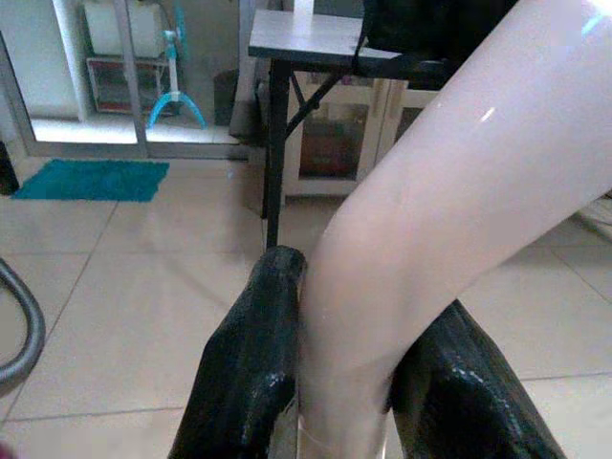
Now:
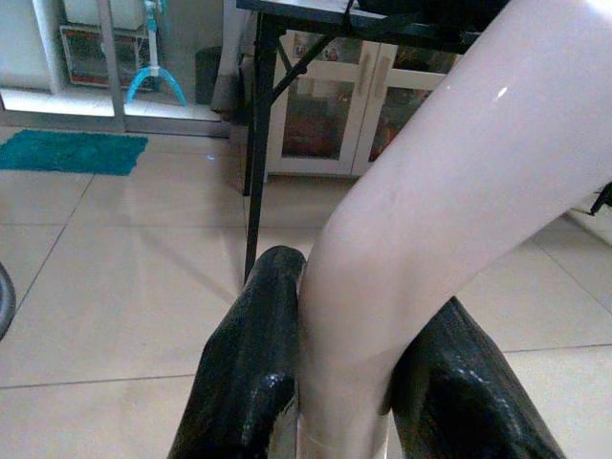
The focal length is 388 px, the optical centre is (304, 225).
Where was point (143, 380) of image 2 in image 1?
[166, 410]
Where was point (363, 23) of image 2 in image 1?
[373, 64]
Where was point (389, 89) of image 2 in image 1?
[405, 110]
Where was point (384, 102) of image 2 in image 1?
[400, 123]
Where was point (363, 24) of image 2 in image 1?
[373, 64]
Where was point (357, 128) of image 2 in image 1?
[373, 149]
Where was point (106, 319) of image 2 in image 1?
[130, 349]
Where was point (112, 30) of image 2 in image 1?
[134, 59]
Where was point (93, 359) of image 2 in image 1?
[118, 389]
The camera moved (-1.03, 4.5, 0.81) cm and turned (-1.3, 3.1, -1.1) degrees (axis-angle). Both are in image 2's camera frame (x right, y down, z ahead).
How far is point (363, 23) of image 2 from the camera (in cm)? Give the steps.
In image 1: (373, 64)
Lens distortion: small
Without the rotation = (373, 64) rotated by (1.3, -3.1, 1.1) degrees = (355, 56)
Parallax in y = 56 - 23 = 33 px
Pixels from centre = 56 - 225 = -169 px
Depth = (focal length * move down - pixels from centre * move ahead) / parallax = (388 * 4.5 - (-169) * 0.81) / 33 = (1746 - (-136.89)) / 33 = 1882.89 / 33 = 57.1 cm
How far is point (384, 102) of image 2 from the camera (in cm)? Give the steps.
In image 1: (400, 123)
Lens distortion: small
Without the rotation = (400, 123) rotated by (1.3, -3.1, 1.1) degrees = (381, 116)
Parallax in y = 116 - 102 = 14 px
Pixels from centre = 116 - 225 = -109 px
Depth = (focal length * move down - pixels from centre * move ahead) / parallax = (388 * 4.5 - (-109) * 0.81) / 14 = (1746 - (-88.29)) / 14 = 1834.29 / 14 = 131.0 cm
